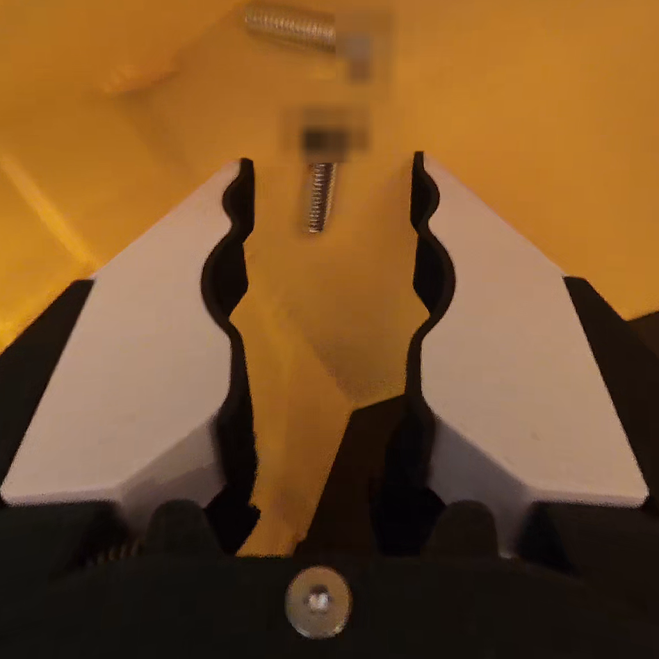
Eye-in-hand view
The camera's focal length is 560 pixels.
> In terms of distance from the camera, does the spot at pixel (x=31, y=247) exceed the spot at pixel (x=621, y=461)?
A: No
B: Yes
B
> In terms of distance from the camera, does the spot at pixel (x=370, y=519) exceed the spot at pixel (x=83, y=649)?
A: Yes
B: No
A
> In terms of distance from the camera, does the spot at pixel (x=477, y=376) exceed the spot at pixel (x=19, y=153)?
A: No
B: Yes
A
